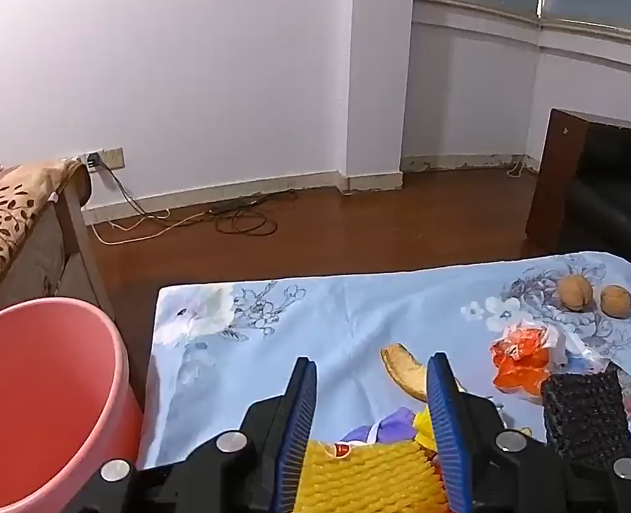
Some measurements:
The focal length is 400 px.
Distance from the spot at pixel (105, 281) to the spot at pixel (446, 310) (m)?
1.26 m
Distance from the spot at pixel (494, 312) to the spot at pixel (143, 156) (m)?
1.62 m
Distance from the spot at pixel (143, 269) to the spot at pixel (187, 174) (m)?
0.54 m
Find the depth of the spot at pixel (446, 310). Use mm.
343 mm
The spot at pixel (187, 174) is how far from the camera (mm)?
1679 mm
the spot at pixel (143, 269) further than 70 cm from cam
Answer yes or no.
yes
